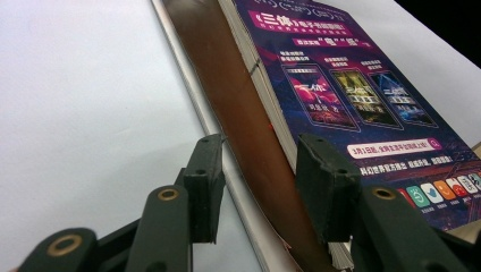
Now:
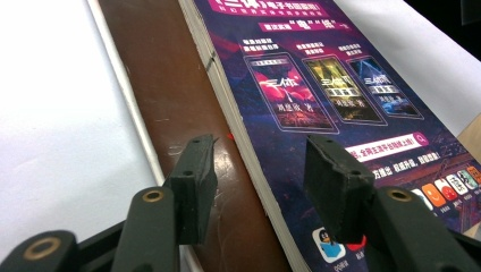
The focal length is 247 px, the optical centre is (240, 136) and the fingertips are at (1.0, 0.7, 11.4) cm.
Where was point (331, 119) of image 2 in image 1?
[354, 120]
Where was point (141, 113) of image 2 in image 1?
[202, 102]
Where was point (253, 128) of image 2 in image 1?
[291, 120]
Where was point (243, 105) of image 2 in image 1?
[282, 102]
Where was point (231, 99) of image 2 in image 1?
[273, 96]
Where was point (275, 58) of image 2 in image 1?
[306, 67]
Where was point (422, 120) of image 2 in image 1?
[437, 129]
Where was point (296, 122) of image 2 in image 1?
[324, 119]
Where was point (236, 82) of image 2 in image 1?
[276, 83]
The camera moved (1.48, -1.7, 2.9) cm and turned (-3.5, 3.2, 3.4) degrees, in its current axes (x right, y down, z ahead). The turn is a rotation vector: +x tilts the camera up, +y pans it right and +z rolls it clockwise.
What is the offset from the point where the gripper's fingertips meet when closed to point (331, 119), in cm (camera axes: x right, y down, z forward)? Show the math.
In image 1: (354, 120)
Lens distortion: small
With the camera's turn undone = (354, 120) rotated by (3.5, -3.2, -3.4) degrees = (337, 99)
Parallax in y = 99 − 119 = -20 px
Pixels from centre = 99 − 136 = -37 px
Depth = (focal length × move down − pixels from centre × move ahead) ÷ parallax = (247 × (-1.7) − (-37) × 2.9) ÷ (-20) = (-419.9 − (-107.3)) ÷ (-20) = -312.6 ÷ (-20) = 15.6 cm
Right of the camera = (x − centre x) × depth ÷ focal length = (331 − 240) × 15.6 ÷ 247 = 5.7 cm
Down from the camera = (y − centre y) × depth ÷ focal length = (119 − 136) × 15.6 ÷ 247 = -1.1 cm
Offset = (right, down, depth) − fingertips = (5.7, -1.1, 15.6) − (1.0, 0.7, 11.4) = (4.7, -1.8, 4.2) cm
Between the fingers? no
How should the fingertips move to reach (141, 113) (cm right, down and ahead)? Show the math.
In image 1: (202, 102)
Lens distortion: small
With the camera's turn undone = (202, 102) rotated by (3.5, -3.2, -3.4) degrees = (185, 89)
Parallax in x = 185 − 141 = 44 px
Pixels from centre = 185 − 240 = -55 px
Depth = (focal length × move right − pixels from centre × move ahead) ÷ parallax = (247 × 1.48 − (-55) × 2.9) ÷ 44 = (365.56 − (-159.5)) ÷ 44 = 525.06 ÷ 44 = 11.9 cm
Right of the camera = (x − centre x) × depth ÷ focal length = (141 − 240) × 11.9 ÷ 247 = -4.8 cm
Down from the camera = (y − centre y) × depth ÷ focal length = (113 − 136) × 11.9 ÷ 247 = -1.1 cm
Offset = (right, down, depth) − fingertips = (-4.8, -1.1, 11.9) − (1.0, 0.7, 11.4) = (-5.8, -1.8, 0.5) cm
Between the fingers? no
